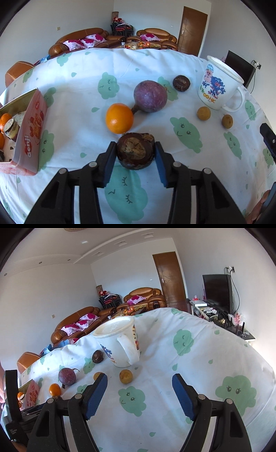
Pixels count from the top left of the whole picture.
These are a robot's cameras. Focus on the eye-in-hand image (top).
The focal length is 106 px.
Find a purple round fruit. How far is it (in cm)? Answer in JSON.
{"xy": [150, 96], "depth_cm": 13.3}
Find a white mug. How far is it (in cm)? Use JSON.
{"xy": [217, 86], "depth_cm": 15.2}
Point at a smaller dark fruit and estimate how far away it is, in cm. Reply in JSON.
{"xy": [182, 82], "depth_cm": 20.4}
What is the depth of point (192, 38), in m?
2.595
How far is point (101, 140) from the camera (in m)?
0.131
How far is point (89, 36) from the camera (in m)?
1.896
